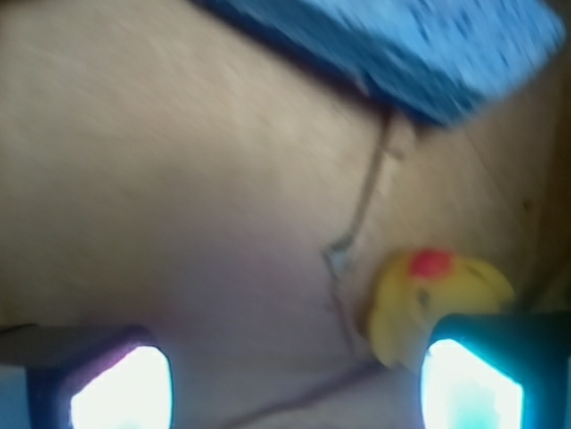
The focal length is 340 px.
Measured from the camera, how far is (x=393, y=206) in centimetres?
8.9

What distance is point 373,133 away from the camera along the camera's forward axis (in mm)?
86

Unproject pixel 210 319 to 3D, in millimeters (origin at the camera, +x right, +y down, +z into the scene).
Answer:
(-19, 26, 85)

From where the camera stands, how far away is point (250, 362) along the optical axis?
0.288ft

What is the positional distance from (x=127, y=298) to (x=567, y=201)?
121 millimetres

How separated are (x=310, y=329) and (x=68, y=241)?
63 millimetres

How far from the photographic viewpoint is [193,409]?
85 millimetres

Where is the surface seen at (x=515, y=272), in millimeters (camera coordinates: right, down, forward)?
(67, 16, 95)

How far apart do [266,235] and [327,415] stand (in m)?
0.050

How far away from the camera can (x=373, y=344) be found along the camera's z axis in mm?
80

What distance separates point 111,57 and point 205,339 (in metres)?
0.069

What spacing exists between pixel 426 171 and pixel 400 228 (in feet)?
0.054

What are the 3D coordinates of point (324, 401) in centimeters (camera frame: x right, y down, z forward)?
(1.0, 5.0, 8.7)

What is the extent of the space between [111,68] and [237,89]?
0.091ft

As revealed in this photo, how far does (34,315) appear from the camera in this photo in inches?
3.02

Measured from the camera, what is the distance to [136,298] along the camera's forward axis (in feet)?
0.266

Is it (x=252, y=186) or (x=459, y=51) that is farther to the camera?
(x=252, y=186)

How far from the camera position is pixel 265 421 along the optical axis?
8.6 centimetres

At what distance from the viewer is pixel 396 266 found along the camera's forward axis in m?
0.081

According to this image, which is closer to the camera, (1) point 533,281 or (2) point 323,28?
(2) point 323,28
